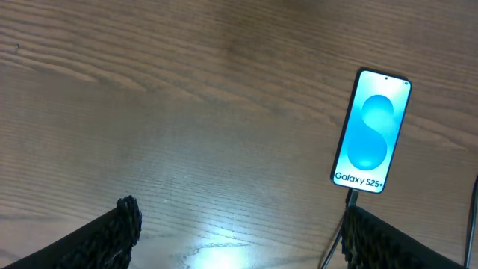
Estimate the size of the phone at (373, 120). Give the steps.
Actual size ~ 15.8 cm
Opposite edges: (356, 188), (386, 73)
Apparent size = sqrt((386 - 356)**2 + (188 - 73)**2) = 119 px
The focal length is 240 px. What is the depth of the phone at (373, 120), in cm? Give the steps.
Depth = focal length * actual size / apparent size = 240 * 15.8 / 119 = 31.9 cm
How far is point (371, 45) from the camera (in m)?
0.32
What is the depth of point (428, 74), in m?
0.33
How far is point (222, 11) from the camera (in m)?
0.30
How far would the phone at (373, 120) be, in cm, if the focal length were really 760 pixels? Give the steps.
Depth = focal length * actual size / apparent size = 760 * 15.8 / 119 = 100.9 cm
